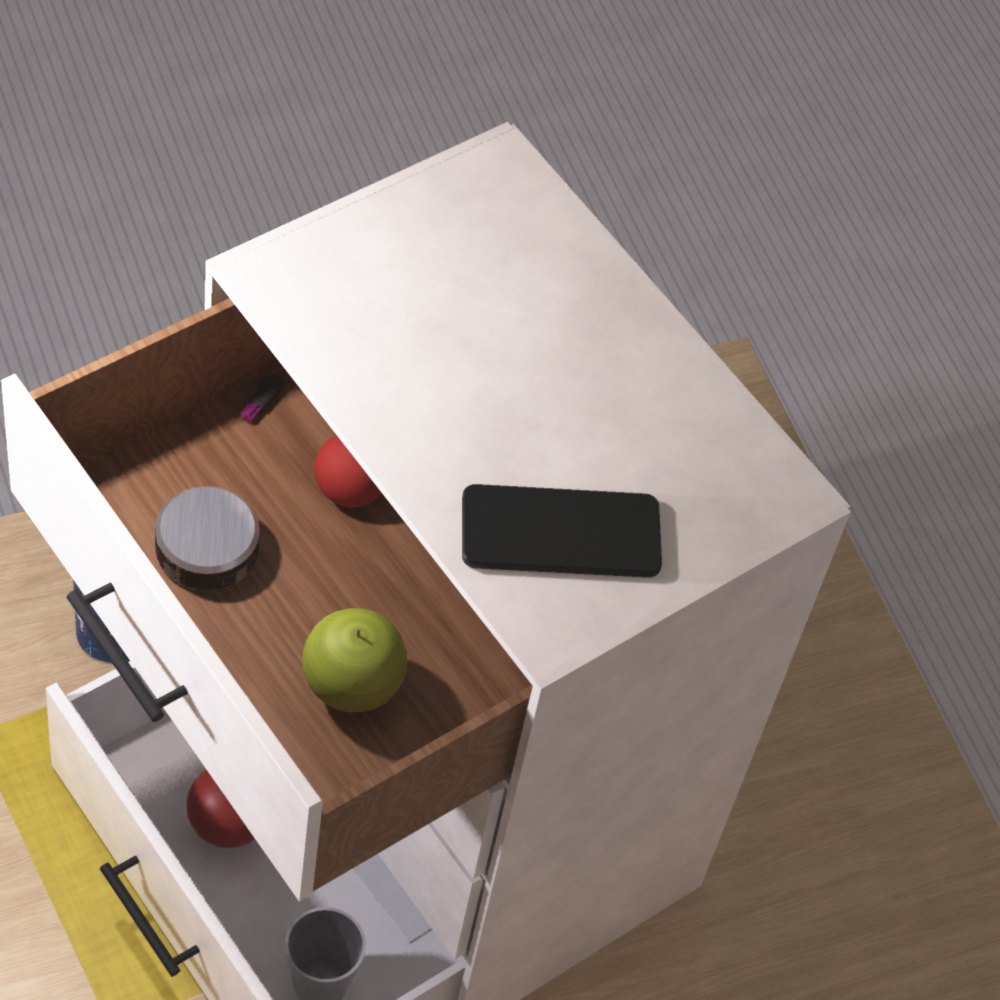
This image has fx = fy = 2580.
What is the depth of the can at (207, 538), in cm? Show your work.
Real size ~ 8.8 cm
Edges: (207, 486), (207, 590)
Size in pixels = 590 - 486 = 104 px
Depth = focal length * real size / size in pixels = 2580 * 8.8 / 104 = 218.3 cm
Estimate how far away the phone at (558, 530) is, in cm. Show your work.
Real size ~ 15.3 cm
Edges: (462, 525), (660, 536)
Size in pixels = sqrt((660 - 462)**2 + (536 - 525)**2) = 198 px
Depth = focal length * real size / size in pixels = 2580 * 15.3 / 198 = 199.4 cm
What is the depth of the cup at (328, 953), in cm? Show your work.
Real size ~ 7.5 cm
Edges: (286, 953), (364, 953)
Size in pixels = 364 - 286 = 78 px
Depth = focal length * real size / size in pixels = 2580 * 7.5 / 78 = 248.1 cm
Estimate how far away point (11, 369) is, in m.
3.631
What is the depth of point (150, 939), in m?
2.399
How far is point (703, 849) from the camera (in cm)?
250.0
